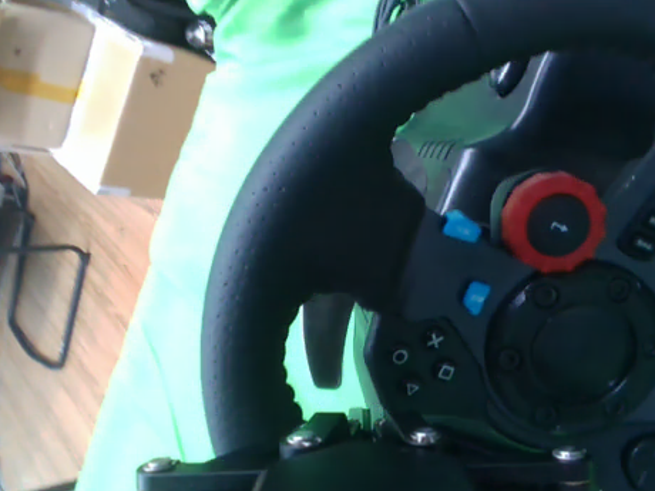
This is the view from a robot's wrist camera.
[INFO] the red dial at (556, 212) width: 1.4 inches
